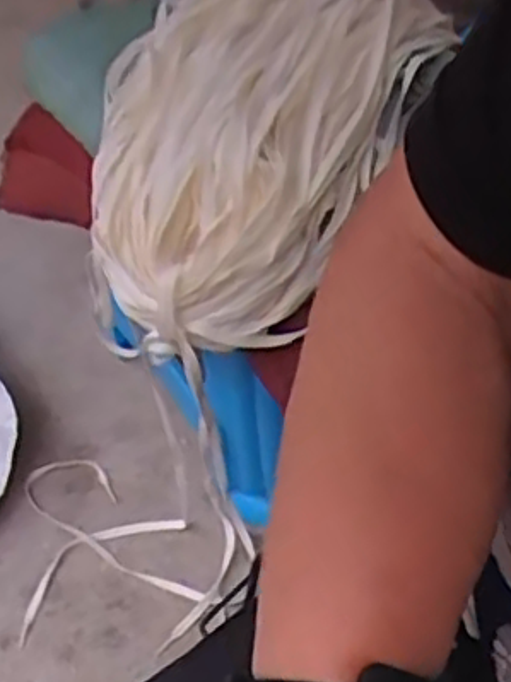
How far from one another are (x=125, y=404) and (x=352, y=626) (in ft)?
2.49

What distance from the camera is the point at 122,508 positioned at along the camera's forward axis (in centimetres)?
90.0

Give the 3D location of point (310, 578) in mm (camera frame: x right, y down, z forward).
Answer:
(16, 69, 271)

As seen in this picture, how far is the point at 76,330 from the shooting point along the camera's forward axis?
1.09 m

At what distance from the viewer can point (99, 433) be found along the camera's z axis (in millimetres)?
961

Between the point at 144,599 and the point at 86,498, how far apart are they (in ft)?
0.42

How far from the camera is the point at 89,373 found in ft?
3.40

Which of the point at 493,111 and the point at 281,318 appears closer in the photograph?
the point at 493,111

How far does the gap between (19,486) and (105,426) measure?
10.5 cm

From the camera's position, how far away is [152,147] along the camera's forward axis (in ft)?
2.19

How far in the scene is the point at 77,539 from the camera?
0.89 m

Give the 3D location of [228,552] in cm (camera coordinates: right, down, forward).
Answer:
(-2.5, 18.9, 84.4)

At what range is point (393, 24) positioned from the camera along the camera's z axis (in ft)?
2.29

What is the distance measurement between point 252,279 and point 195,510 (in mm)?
345

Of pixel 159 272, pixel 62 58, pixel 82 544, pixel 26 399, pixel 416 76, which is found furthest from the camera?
pixel 26 399

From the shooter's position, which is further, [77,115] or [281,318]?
[77,115]

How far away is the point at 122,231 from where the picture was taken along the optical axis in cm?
66.4

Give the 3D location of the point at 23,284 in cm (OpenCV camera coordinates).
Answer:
(-26.0, -6.1, 111.5)

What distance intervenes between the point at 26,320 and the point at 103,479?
0.950ft

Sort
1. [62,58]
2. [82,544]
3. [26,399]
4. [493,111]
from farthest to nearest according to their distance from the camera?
[26,399] > [82,544] > [62,58] > [493,111]

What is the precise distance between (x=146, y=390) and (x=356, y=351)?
29.90 inches

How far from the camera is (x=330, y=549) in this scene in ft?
0.89

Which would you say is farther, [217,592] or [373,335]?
[217,592]
